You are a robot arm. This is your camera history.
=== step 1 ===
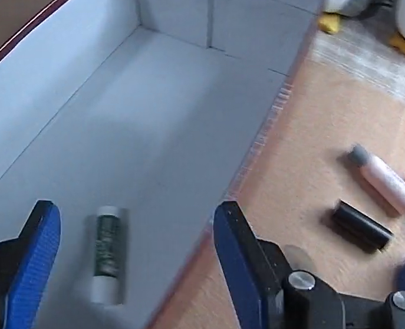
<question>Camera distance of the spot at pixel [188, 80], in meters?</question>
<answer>Approx. 0.331 meters</answer>
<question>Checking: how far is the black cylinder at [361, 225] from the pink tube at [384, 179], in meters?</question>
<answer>Approx. 0.044 meters</answer>
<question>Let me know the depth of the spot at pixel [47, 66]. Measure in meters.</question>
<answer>Approx. 0.268 meters</answer>
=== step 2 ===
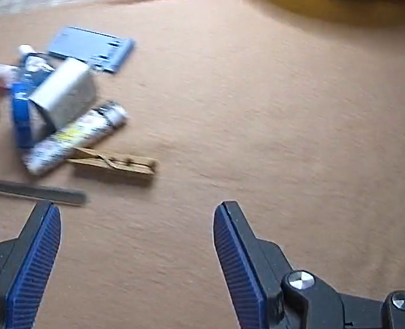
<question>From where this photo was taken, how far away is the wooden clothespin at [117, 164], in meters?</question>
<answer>Approx. 0.239 meters</answer>
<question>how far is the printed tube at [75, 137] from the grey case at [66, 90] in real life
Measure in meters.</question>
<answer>Approx. 0.035 meters</answer>
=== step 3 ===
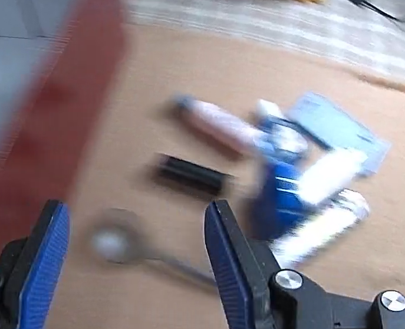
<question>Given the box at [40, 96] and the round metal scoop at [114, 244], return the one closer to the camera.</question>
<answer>The box</answer>
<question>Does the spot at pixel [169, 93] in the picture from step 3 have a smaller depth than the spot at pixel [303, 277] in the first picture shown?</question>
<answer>No</answer>
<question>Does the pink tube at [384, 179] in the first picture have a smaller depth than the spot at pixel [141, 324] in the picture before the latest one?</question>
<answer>No</answer>
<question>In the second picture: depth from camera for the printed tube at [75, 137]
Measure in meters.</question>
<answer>Approx. 0.250 meters</answer>
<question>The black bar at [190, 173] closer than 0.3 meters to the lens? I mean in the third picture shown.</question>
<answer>Yes</answer>
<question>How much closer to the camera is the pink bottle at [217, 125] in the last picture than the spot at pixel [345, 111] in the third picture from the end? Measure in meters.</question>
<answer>0.053 meters</answer>
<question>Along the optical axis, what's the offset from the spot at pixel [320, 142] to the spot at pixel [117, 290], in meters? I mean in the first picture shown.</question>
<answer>Approx. -0.061 meters</answer>
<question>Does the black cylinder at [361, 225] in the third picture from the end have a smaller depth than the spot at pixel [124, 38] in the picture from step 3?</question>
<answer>Yes</answer>
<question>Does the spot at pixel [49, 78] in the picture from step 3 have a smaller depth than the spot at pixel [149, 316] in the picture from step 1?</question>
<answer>Yes</answer>
